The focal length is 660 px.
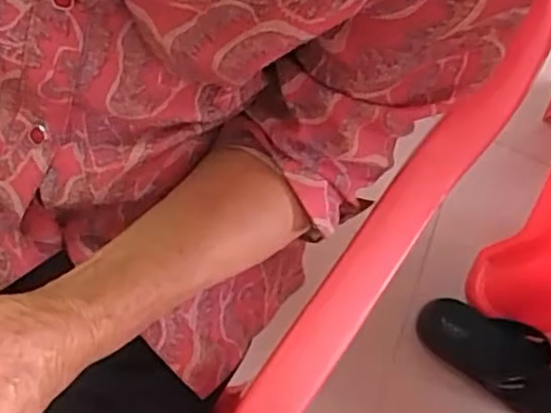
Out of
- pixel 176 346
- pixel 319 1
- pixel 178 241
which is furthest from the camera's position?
pixel 176 346

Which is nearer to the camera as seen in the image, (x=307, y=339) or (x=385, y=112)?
(x=385, y=112)

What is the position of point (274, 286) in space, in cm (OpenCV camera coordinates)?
(-0.1, 5.7, 48.1)

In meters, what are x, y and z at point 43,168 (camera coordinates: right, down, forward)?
(-0.132, -0.021, 0.365)

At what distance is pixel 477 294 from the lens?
0.920 metres

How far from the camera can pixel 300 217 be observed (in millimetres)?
389

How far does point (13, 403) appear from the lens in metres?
0.250

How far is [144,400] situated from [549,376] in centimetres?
63.8

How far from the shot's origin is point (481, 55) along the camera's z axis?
36.5 cm

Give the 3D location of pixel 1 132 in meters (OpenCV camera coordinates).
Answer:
(-0.153, -0.041, 0.358)

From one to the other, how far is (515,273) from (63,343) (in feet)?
2.317

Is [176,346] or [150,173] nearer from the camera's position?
[150,173]

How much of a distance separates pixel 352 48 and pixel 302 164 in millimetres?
84

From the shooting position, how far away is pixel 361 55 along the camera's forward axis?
0.324 metres

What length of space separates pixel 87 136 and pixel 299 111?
12.2 centimetres

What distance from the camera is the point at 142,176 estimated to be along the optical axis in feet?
1.283

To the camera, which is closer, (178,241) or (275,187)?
(178,241)

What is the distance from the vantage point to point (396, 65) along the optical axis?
32.4 centimetres

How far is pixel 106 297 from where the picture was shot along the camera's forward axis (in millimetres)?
303

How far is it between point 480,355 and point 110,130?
0.643m

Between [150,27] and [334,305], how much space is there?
19.2cm

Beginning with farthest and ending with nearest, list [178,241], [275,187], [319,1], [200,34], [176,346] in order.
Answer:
1. [176,346]
2. [275,187]
3. [178,241]
4. [200,34]
5. [319,1]

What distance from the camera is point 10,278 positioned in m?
0.418
